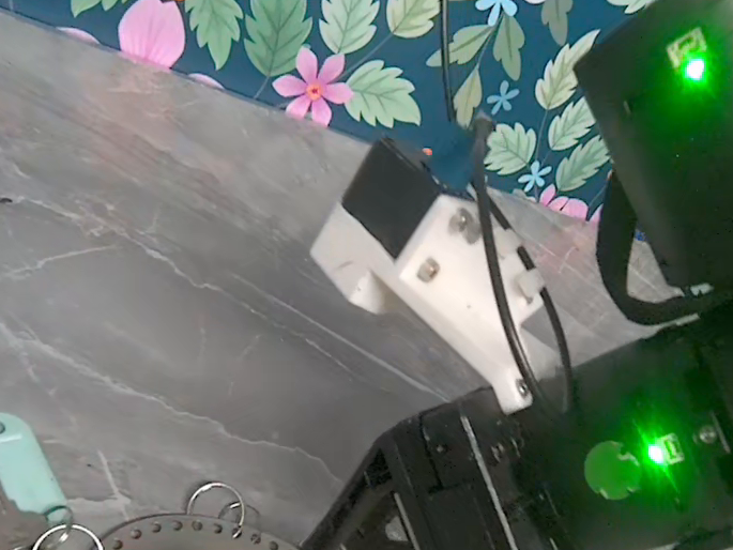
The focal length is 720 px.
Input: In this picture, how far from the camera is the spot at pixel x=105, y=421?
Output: In this image, the depth of the spot at pixel x=105, y=421 is roughly 299mm.
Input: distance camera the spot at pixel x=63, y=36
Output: By my estimate, the spot at pixel x=63, y=36 is 479mm from the camera.
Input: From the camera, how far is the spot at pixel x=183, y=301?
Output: The spot at pixel x=183, y=301 lies at roughly 370mm from the camera.
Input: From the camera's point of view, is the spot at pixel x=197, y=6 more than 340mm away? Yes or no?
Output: Yes
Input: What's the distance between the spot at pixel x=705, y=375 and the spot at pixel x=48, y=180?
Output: The 3D distance between the spot at pixel x=705, y=375 and the spot at pixel x=48, y=180 comes to 325mm.
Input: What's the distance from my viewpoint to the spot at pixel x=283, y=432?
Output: The camera is separated from the spot at pixel x=283, y=432 by 341mm.
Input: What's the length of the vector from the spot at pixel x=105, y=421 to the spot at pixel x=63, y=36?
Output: Going straight from the spot at pixel x=105, y=421 to the spot at pixel x=63, y=36 covers 266mm.
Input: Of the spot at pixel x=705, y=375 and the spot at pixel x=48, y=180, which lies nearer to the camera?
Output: Of the spot at pixel x=705, y=375 and the spot at pixel x=48, y=180, the camera is closer to the spot at pixel x=705, y=375.
